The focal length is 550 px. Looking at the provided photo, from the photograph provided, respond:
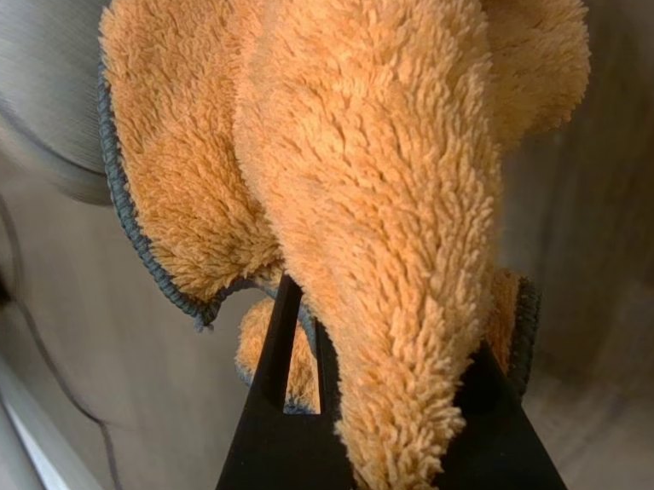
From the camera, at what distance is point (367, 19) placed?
7.5 centimetres

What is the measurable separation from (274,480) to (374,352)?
2.2 centimetres

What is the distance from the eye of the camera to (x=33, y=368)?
3.571ft

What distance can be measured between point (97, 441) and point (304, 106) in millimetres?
1006

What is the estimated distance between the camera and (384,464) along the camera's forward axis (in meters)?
0.070

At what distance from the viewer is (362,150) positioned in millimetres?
74

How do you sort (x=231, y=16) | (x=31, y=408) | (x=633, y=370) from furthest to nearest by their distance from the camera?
(x=31, y=408) → (x=633, y=370) → (x=231, y=16)

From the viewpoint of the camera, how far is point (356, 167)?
0.074 m

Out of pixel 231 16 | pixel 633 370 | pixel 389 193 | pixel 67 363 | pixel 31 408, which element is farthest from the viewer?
pixel 31 408

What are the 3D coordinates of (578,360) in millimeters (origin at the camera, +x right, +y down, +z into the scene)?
(105, 49, 228)

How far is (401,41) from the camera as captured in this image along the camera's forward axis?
0.074 metres

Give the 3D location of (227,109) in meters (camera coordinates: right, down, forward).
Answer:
(-0.020, -0.026, 0.108)

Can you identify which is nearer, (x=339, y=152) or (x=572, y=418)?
(x=339, y=152)

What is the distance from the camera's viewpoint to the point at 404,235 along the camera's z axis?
0.072 metres

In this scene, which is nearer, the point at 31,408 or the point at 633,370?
the point at 633,370

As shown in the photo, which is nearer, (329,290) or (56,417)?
(329,290)

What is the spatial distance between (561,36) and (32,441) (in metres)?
1.701

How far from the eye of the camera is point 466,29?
7.6 centimetres

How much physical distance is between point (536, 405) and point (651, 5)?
0.170 metres

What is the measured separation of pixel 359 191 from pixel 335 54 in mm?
20

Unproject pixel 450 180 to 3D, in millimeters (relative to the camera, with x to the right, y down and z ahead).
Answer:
(16, -8, 72)

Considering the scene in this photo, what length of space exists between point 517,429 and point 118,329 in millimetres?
623

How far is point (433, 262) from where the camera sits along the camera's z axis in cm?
7.2
